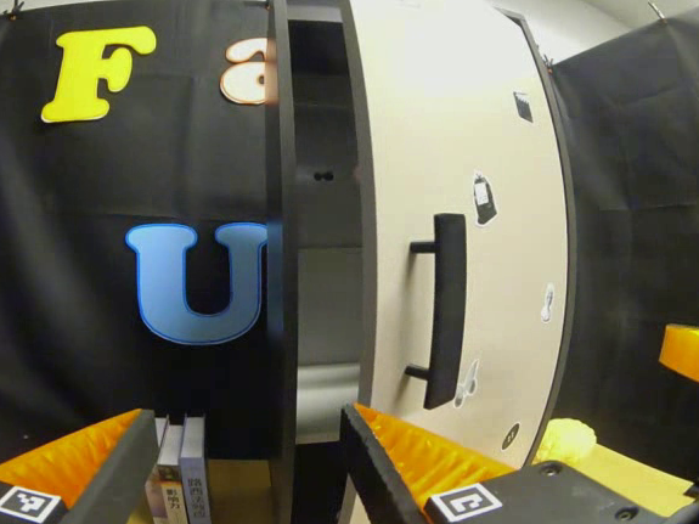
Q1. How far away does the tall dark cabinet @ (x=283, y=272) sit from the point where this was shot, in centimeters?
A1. The camera is 36.8 cm from the tall dark cabinet @ (x=283, y=272).

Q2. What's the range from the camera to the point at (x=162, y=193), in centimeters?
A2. I'd say 71.3 cm.

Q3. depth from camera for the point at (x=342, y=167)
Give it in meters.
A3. I'd say 0.661 m.

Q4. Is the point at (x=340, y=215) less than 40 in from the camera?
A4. Yes.

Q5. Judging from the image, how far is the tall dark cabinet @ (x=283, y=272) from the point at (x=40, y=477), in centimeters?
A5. About 30.5 cm apart.

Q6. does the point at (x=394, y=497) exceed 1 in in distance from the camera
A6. Yes.

